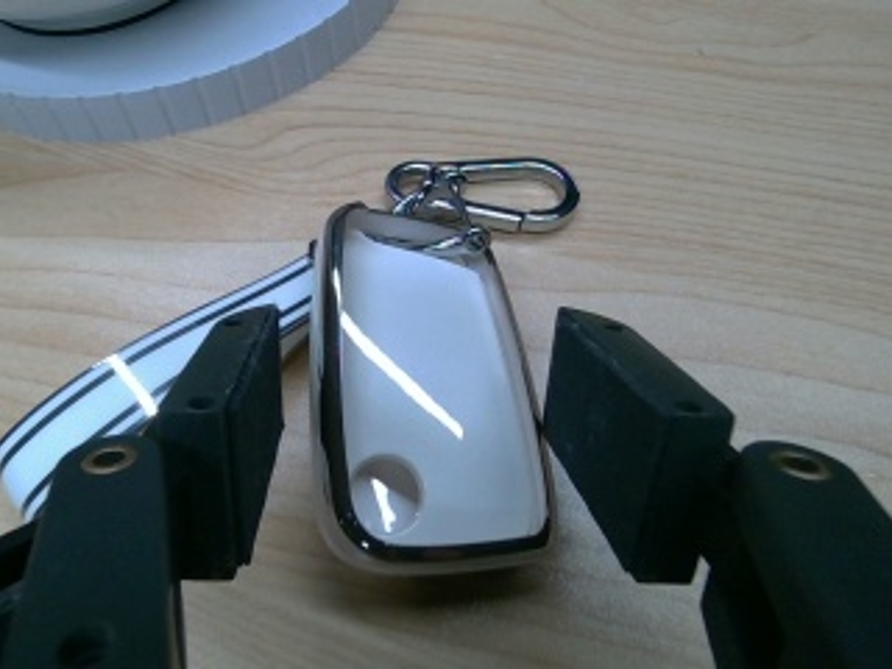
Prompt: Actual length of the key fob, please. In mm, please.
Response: About 66 mm

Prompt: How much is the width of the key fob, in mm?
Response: About 35 mm

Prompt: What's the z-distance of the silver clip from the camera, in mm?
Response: About 142 mm

